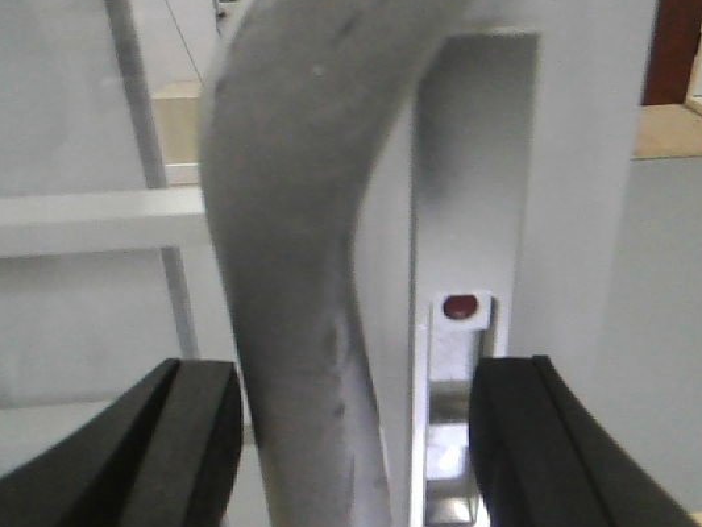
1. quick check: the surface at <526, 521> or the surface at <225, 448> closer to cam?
the surface at <526, 521>
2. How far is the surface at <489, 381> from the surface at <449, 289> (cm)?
10.6 centimetres
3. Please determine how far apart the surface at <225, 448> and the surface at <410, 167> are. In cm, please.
11.6 centimetres
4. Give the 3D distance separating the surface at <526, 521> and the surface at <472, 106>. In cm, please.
12.6 centimetres
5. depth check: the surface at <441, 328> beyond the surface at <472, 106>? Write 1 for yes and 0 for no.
1
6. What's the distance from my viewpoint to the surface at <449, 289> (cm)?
20.5 centimetres
